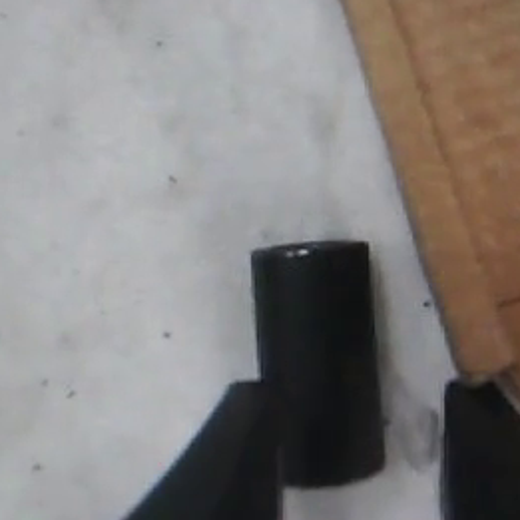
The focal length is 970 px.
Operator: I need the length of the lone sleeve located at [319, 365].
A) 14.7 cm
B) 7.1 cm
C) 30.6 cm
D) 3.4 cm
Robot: D)
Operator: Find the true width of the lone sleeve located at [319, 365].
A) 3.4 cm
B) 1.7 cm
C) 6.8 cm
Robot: B)
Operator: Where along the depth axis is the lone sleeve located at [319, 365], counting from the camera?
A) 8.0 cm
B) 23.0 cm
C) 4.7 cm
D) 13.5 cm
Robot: D)
